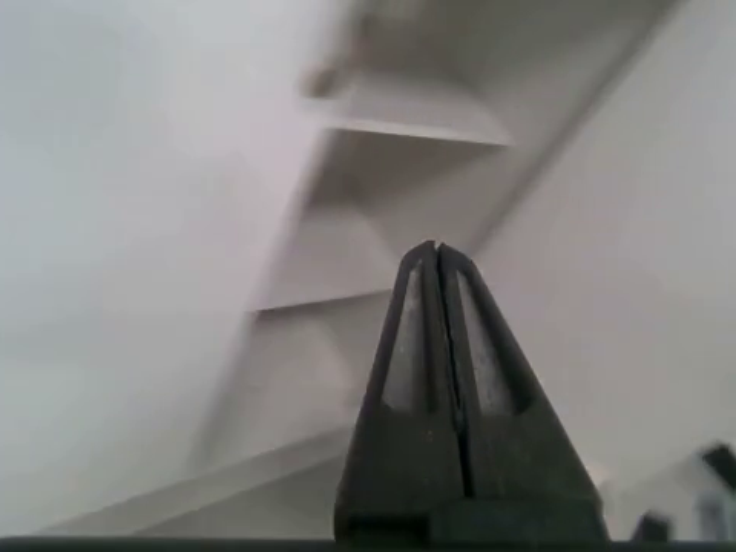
Input: What's the spatial distance between the spot at pixel (34, 407) and the spot at pixel (114, 382)? [millimetres]
Output: 52 mm
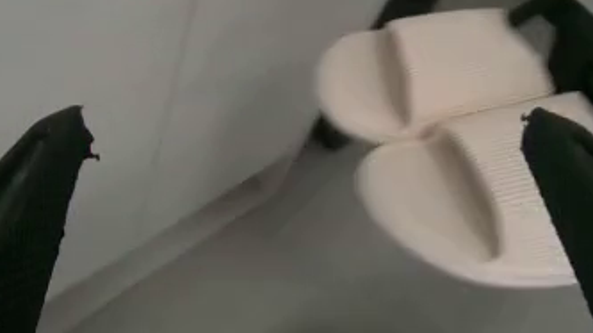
Input: What's the spatial distance between the spot at pixel (157, 36) and the spot at pixel (91, 251)? [millimetres]
Output: 233 mm
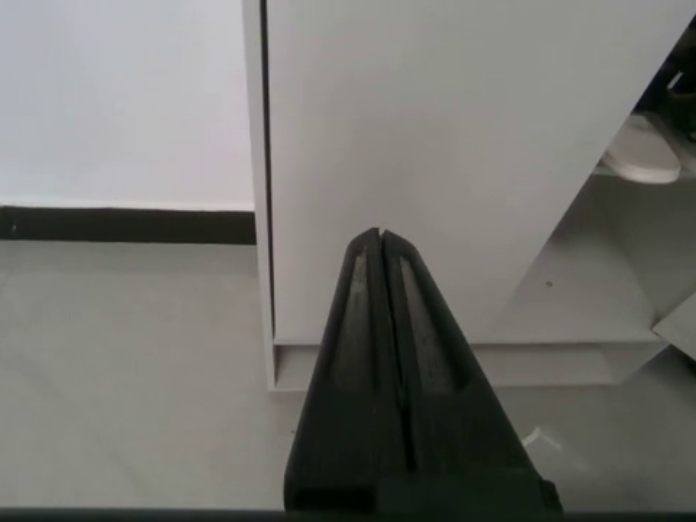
Input: What's the spatial distance between the spot at pixel (673, 316) and the spot at pixel (167, 473)? [millimetres]
Output: 709 mm
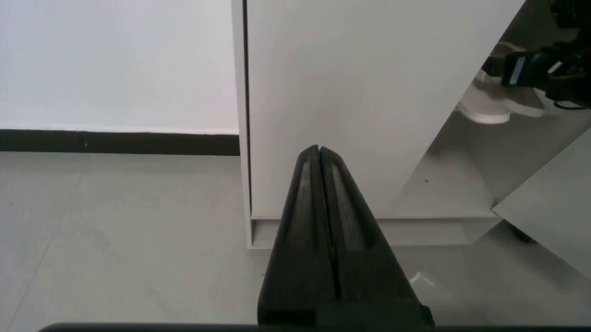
Input: What's the spatial distance between the spot at pixel (363, 14) and the spot at pixel (468, 148)? [millimetres]
Output: 576 mm
